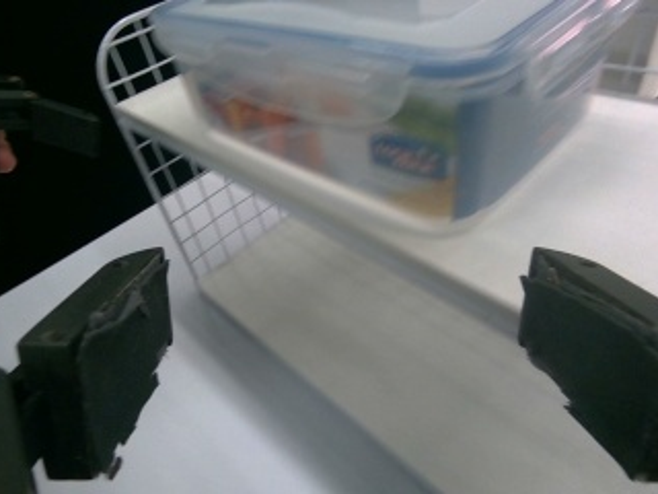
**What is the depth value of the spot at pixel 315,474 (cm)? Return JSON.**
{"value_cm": 30.6}

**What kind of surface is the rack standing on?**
It stands on a plain, pale surface that looks white or light grey.

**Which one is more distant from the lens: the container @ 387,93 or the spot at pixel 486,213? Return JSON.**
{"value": "spot at pixel 486,213"}

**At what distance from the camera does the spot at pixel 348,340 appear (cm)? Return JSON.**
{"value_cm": 36.5}

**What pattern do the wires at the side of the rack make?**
The thin white wires cross each other to form a grid.

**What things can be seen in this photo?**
plastic container, white rack, gripper fingers

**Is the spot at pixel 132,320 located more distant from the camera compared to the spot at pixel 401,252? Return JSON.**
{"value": false}

